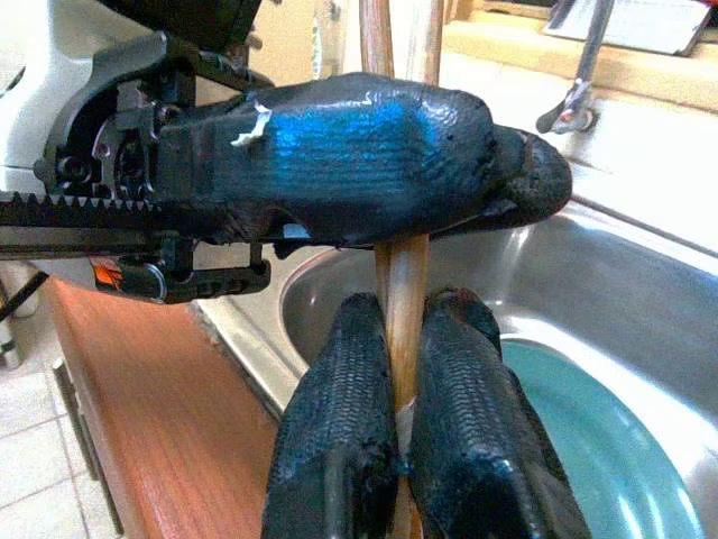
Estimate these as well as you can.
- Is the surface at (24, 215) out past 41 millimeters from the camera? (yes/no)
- Yes.
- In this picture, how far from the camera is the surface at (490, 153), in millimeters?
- Roughly 70 millimeters.
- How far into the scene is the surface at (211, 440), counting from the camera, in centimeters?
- Maybe 20.9 centimeters.
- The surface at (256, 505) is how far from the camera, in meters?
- Its depth is about 0.183 meters.
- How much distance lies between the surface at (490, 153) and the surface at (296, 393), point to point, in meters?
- It comes to 0.048 meters.
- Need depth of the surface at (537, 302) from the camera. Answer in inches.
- I'd say 20.7 inches.
